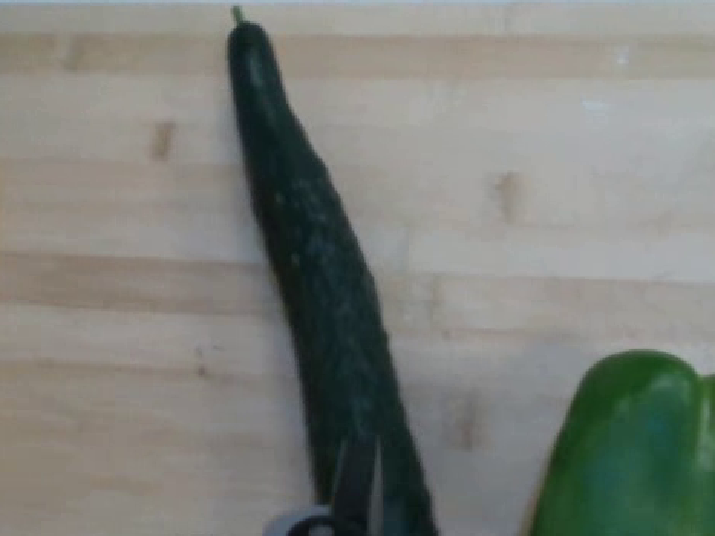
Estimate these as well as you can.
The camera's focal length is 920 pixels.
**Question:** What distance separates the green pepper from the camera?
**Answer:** 26 centimeters

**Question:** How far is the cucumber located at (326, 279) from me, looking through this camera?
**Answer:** 33 centimeters

